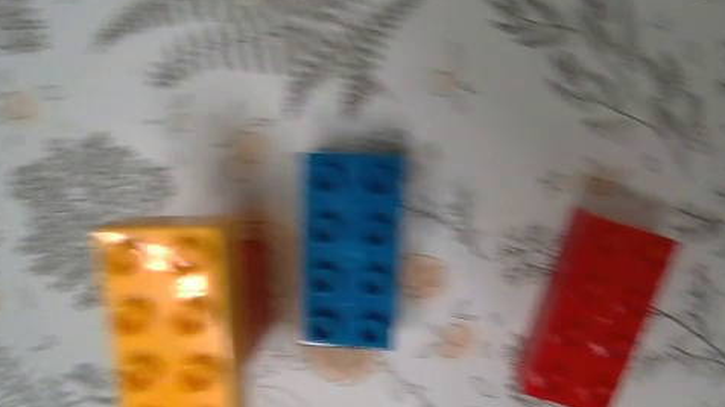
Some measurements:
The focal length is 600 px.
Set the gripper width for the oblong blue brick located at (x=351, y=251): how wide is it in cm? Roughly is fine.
3 cm
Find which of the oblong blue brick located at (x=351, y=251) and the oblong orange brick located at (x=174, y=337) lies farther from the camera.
the oblong blue brick
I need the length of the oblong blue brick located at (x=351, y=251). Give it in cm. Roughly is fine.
6 cm
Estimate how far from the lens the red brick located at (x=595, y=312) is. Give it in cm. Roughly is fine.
19 cm
